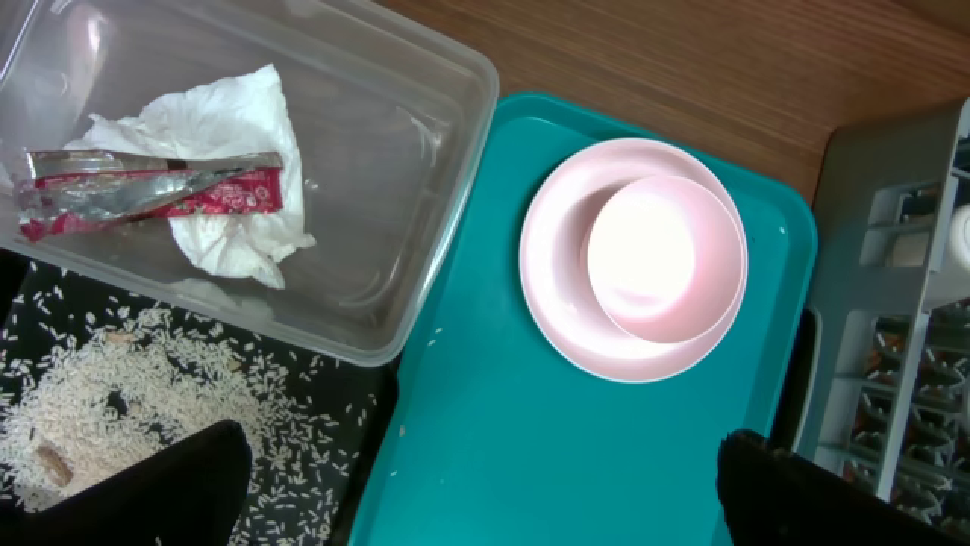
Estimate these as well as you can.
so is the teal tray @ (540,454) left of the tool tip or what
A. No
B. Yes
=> A
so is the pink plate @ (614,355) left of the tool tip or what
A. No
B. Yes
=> A
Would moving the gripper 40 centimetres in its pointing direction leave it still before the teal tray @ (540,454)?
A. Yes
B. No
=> B
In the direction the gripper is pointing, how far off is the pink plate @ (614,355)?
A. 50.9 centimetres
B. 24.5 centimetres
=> B
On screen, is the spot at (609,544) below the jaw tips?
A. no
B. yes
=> B
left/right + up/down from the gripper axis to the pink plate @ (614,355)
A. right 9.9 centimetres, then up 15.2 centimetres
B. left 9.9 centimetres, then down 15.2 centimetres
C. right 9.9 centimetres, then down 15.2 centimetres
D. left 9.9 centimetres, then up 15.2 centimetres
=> C
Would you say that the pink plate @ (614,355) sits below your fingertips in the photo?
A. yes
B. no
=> B
